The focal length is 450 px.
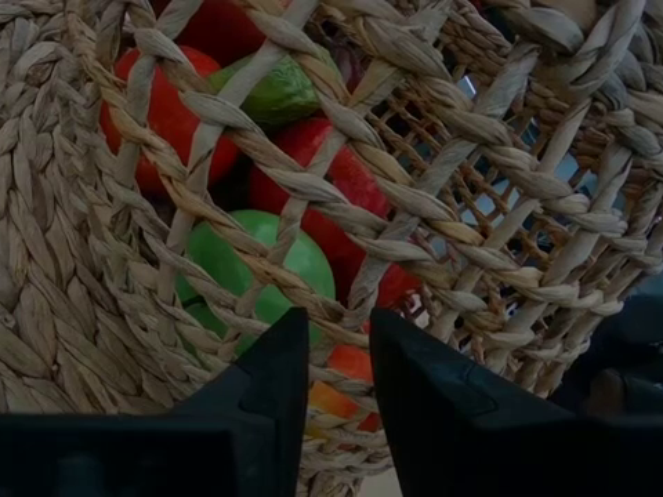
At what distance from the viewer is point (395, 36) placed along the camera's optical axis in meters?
0.101

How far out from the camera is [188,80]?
4.48 inches

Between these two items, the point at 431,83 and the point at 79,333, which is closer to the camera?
the point at 431,83

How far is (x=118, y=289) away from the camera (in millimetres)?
183

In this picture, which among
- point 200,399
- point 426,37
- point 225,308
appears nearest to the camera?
point 200,399

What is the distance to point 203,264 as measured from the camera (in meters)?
0.147

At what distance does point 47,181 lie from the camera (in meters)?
0.215

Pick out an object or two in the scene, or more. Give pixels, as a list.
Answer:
- green fruit (231, 256)

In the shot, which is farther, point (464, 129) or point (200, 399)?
point (464, 129)

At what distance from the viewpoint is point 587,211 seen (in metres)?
0.125

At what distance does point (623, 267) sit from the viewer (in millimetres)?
154

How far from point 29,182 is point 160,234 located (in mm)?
116

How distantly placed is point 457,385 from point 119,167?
0.118 m

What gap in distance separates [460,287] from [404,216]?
28 mm

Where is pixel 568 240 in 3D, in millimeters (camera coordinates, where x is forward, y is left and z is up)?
(131, -67, 2)

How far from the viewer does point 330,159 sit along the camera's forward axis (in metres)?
0.114

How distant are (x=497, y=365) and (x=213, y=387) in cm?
10.7

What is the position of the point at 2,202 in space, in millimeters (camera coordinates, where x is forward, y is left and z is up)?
(191, 149, 21)
